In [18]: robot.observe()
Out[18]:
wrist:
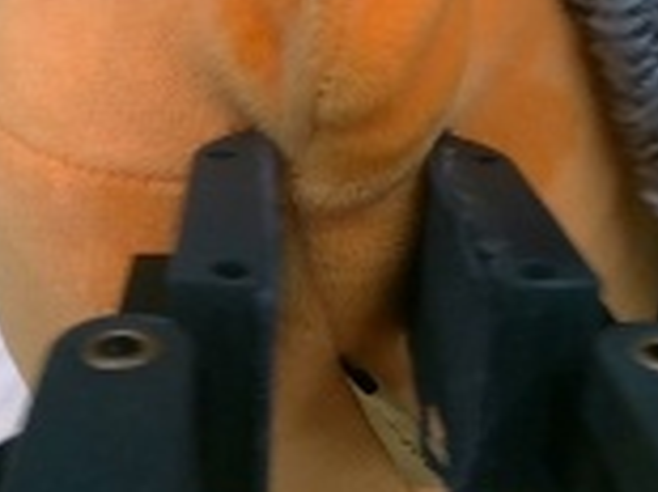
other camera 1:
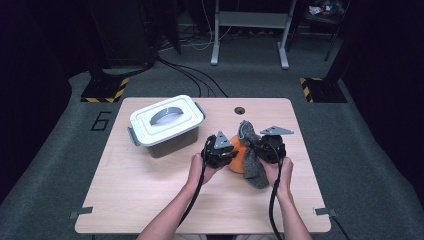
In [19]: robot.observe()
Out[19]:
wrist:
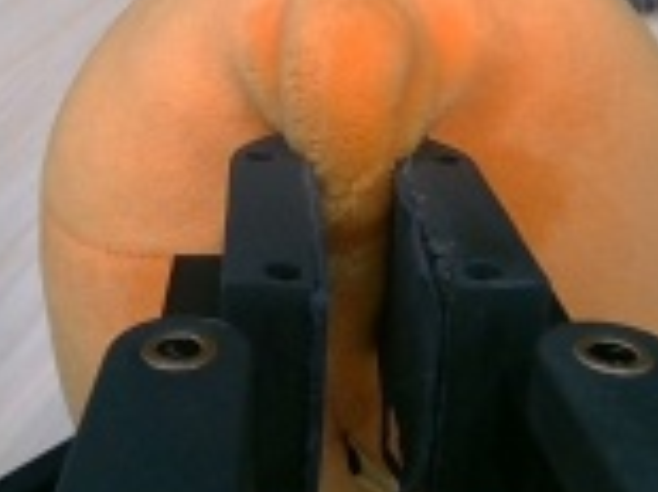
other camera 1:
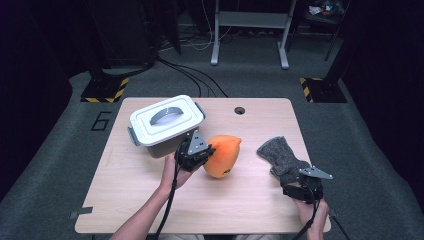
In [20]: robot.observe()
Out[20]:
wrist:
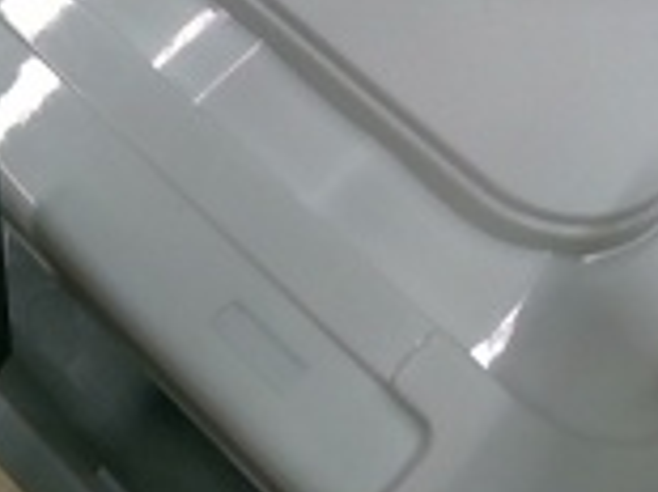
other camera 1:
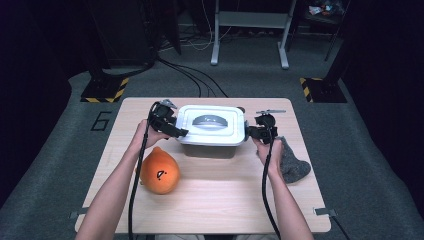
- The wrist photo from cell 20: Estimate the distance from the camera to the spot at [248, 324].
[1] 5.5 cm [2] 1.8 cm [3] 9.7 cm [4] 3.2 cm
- 3
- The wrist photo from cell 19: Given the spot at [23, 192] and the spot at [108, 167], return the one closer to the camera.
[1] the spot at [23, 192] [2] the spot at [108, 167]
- 2
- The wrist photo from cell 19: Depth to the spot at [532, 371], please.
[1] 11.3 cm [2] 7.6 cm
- 2
